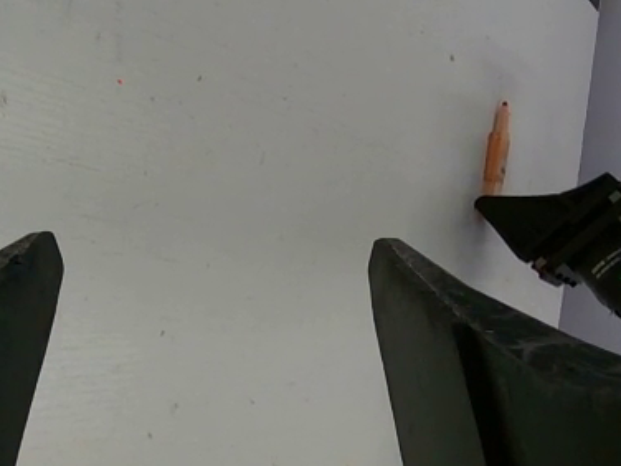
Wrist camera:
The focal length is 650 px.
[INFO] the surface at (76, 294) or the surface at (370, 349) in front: the surface at (76, 294)
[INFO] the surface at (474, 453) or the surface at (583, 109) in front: the surface at (474, 453)
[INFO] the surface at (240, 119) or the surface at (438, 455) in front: the surface at (438, 455)
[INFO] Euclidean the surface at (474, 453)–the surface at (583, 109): 85.3cm
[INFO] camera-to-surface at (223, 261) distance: 37.6cm
